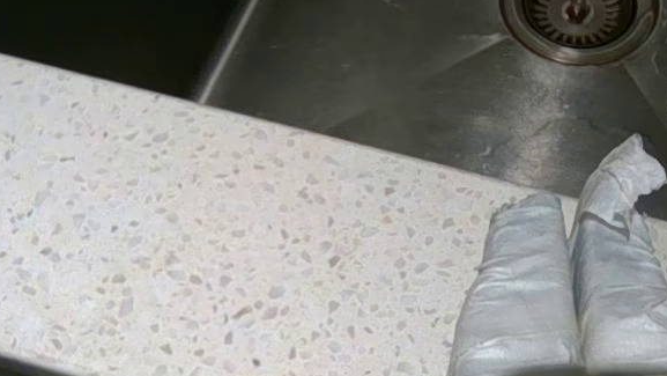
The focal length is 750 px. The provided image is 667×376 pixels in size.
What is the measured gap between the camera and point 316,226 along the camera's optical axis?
0.240m

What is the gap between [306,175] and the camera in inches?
9.80

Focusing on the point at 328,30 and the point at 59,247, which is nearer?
the point at 59,247

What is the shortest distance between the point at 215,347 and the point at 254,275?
2.4cm

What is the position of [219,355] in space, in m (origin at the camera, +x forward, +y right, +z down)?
(0.226, -0.033, 0.050)

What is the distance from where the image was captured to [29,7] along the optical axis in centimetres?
40.7

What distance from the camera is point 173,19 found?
515 millimetres

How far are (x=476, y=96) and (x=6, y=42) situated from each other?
10.99 inches

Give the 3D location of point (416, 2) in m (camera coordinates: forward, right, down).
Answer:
(0.568, 0.064, -0.136)

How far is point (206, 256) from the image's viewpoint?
24.2 cm

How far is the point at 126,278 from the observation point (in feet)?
0.798

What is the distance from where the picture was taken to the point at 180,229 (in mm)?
248

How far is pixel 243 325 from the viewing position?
0.229 metres

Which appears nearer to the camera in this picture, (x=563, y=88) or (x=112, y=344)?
(x=112, y=344)

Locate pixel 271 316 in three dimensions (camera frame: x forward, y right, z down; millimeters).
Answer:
(229, -18, 39)

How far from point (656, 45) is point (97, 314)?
1.414 feet

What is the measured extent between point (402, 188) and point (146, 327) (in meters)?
0.088

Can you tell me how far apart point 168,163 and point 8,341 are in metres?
0.071

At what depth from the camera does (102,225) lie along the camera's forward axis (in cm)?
25.3

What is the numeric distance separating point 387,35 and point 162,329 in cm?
37.1

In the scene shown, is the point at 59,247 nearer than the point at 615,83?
Yes
